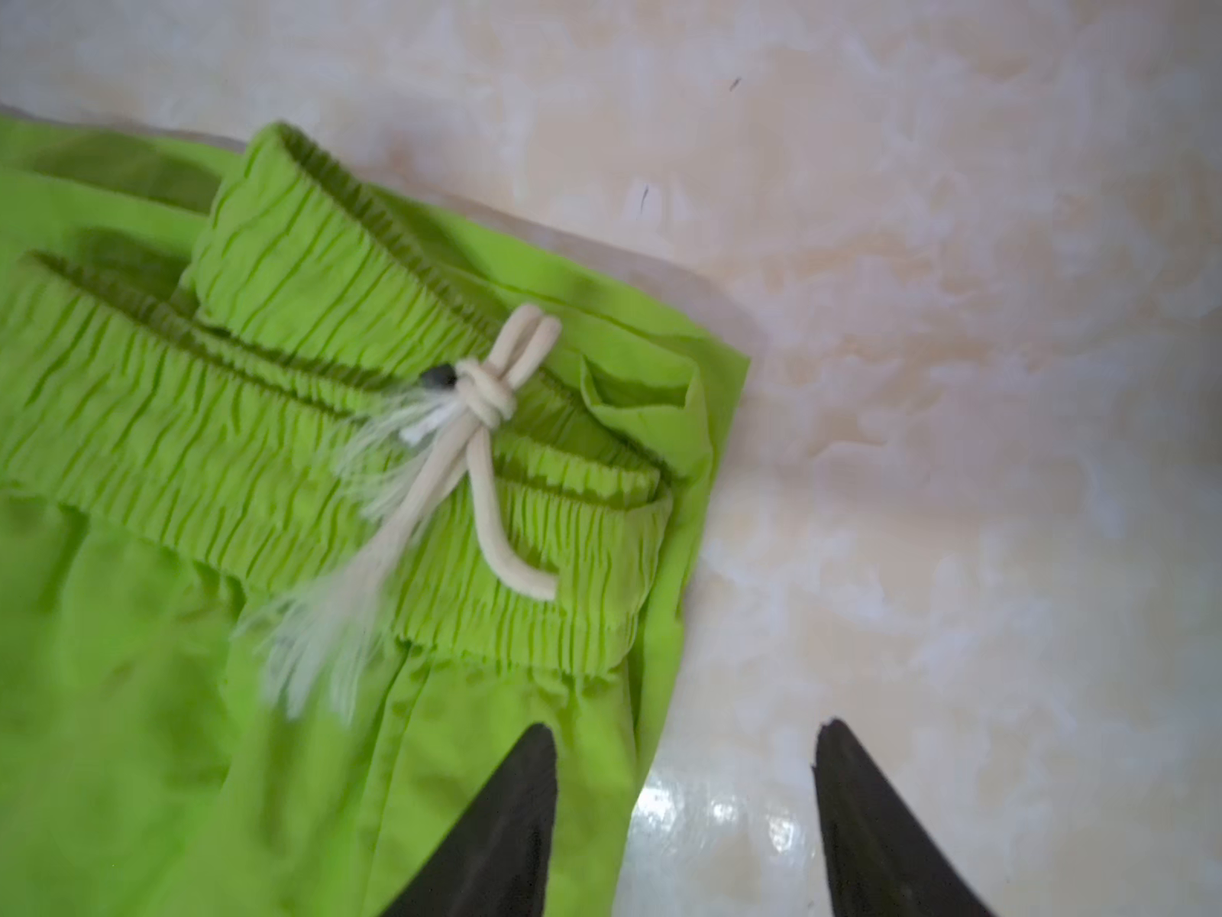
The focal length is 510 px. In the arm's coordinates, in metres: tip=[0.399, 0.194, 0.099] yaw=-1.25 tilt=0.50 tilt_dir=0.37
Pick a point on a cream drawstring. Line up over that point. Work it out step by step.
Cream drawstring: at (477, 413)
Where the gripper would land: (680, 633)
Error right in the image ≈ -0.053 m
Error up in the image ≈ 0.064 m
Image right, in the arm's axes = (cos(yaw), sin(yaw)) = (cos(-1.25), sin(-1.25)) = (0.315, -0.949)
Image up, in the arm's axes = (-sin(yaw), cos(yaw)) = (0.949, 0.315)
Move = error right × image right + error up × image up = -0.053 × (0.315, -0.949) + 0.064 × (0.949, 0.315) = (0.044, 0.070) m
New position = tip + move = (0.399, 0.194) + (0.044, 0.070) = (0.443, 0.264) m
Length of the move = √(0.044² + 0.070²) = 0.083 m
Lined up before moving (within 0.02 m)? 0.083 ≥ 0.02, so no
